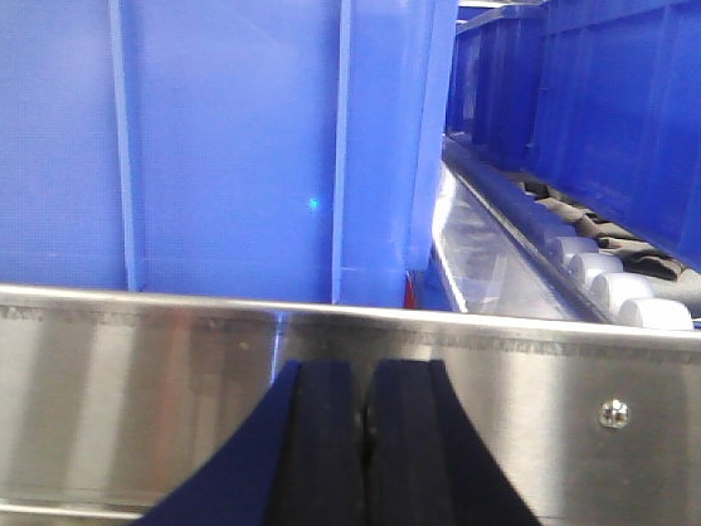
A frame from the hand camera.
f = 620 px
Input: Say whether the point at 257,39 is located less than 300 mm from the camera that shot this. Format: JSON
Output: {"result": true}
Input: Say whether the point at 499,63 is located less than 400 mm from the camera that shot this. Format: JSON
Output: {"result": false}
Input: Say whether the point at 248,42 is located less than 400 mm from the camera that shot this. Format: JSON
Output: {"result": true}
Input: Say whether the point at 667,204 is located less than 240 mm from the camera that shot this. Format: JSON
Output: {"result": false}
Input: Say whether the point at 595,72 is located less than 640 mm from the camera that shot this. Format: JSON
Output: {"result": true}
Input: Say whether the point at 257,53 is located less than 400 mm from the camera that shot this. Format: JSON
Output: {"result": true}
